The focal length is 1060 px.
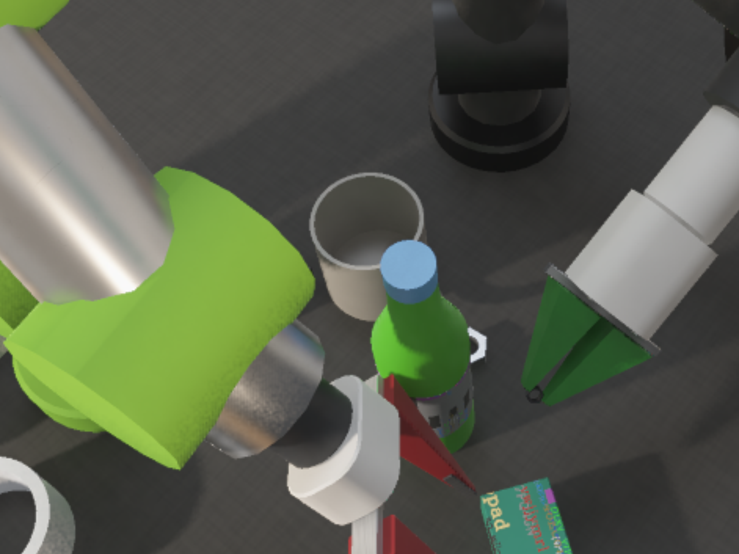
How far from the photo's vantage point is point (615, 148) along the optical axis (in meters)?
0.86

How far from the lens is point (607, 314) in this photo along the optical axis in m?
0.61

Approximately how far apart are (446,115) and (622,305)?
0.32 m

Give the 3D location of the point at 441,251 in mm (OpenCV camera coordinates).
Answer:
(57, -20, 836)

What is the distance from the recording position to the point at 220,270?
482mm

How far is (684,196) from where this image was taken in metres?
0.58

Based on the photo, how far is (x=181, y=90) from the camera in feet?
3.09

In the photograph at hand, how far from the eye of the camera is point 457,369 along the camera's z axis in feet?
2.11

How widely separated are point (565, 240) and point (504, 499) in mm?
227

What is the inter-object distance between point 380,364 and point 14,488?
302 millimetres

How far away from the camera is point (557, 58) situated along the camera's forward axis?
2.498 feet

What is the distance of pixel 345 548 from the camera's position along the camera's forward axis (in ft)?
2.41

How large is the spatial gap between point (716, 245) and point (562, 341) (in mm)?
271

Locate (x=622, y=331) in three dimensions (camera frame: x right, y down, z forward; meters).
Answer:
(0.148, 0.033, 0.613)
